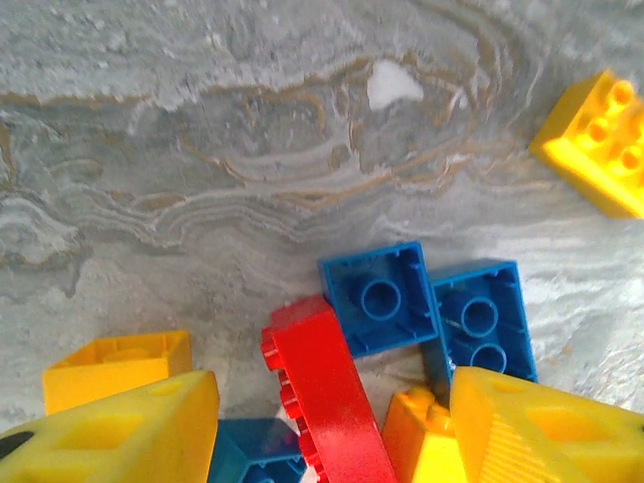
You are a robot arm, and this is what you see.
claw tip to the small orange-yellow brick seen at column 416, row 433 distance: 5 cm
the lone yellow studded brick seen at column 598, row 140 left-right relation to gripper: Right
fingertip distance (the red plastic brick seen at column 326, row 392): 2 cm
the lone yellow studded brick seen at column 598, row 140 approach-axis distance ahead of gripper: 7 cm
